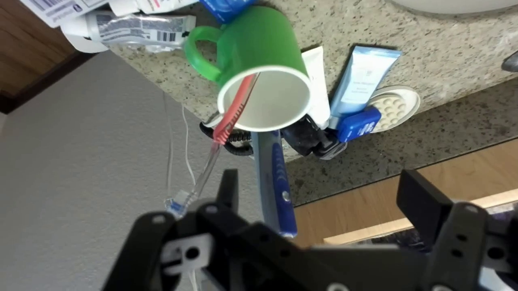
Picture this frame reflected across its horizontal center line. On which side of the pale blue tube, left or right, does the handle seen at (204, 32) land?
left
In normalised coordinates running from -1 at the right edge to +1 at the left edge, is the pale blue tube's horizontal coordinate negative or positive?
negative
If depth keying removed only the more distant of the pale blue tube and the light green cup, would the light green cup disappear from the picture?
no
